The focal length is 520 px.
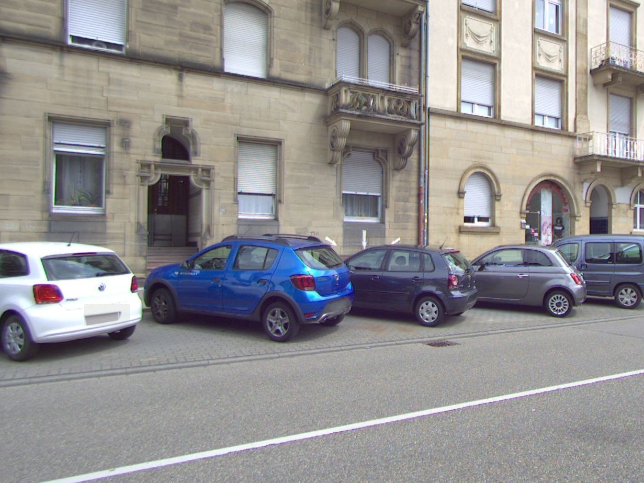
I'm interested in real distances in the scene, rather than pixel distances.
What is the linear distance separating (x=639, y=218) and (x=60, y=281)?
22917 mm

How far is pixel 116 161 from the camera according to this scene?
13.2m

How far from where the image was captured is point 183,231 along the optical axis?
54.2ft

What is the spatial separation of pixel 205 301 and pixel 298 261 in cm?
191

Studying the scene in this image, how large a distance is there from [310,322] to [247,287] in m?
1.64

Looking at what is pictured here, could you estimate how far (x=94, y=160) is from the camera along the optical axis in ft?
45.4

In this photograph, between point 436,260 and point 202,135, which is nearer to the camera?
point 436,260

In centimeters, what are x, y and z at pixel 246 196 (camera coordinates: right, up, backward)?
(-210, 123, -1510)

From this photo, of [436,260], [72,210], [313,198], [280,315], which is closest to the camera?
[280,315]

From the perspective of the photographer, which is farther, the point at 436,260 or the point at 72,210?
the point at 72,210

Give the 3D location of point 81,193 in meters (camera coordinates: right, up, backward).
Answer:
(-5.68, 1.10, -13.30)

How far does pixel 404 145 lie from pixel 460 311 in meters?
6.33

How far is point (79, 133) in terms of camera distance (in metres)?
13.0

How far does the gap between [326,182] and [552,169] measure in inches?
375

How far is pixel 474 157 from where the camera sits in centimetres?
1734

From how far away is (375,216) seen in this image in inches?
636

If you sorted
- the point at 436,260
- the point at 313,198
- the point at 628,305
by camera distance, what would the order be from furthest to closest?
the point at 313,198, the point at 628,305, the point at 436,260

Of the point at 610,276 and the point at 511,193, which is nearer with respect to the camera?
the point at 610,276

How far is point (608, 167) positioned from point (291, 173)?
13855mm

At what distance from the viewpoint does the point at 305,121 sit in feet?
49.1

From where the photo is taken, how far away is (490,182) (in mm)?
17707

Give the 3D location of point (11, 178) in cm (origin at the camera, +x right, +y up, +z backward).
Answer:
(-672, 133, -1239)

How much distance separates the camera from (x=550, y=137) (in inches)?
740
